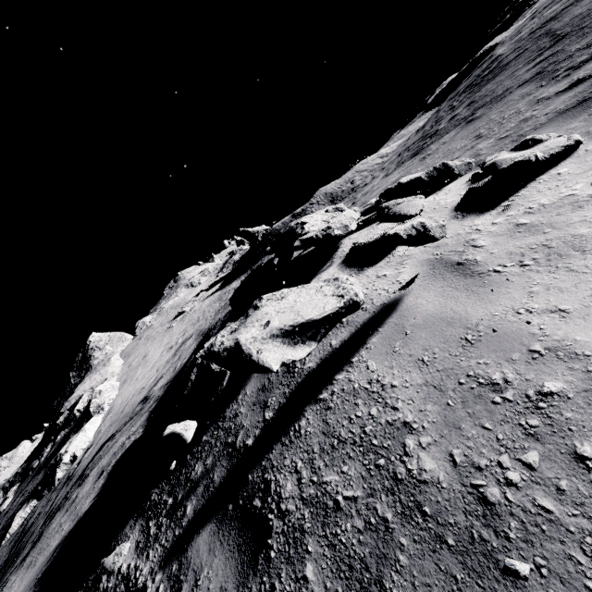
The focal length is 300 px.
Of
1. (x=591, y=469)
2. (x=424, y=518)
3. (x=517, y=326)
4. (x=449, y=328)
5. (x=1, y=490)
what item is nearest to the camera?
(x=591, y=469)

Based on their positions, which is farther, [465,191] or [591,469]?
[465,191]

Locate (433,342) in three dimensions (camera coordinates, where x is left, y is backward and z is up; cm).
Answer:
(-117, -252, -40)

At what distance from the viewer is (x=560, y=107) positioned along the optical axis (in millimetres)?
4941

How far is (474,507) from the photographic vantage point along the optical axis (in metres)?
1.60

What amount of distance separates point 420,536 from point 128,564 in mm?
3569

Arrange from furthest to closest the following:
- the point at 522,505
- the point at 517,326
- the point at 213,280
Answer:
the point at 213,280 > the point at 517,326 > the point at 522,505

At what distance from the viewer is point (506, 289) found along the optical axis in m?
2.43

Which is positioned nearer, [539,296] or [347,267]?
[539,296]

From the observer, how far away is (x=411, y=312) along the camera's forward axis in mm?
2982

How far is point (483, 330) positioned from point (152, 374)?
26.2m

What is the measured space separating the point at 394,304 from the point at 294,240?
234 centimetres

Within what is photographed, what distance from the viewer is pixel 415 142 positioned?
54.5 ft

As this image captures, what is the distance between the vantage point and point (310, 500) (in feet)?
7.70

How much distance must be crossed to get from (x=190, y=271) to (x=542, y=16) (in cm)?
5951

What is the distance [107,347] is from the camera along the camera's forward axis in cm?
4359

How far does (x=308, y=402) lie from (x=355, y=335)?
35.7 inches

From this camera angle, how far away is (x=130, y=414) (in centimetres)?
1814

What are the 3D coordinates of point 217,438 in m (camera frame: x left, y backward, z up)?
(1.05, -3.97, -1.92)

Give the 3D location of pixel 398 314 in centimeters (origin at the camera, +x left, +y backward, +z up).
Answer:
(-107, -310, -19)

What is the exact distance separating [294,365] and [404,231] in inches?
82.6

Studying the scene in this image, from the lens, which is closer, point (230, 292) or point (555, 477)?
point (555, 477)

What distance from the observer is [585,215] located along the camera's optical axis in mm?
2576
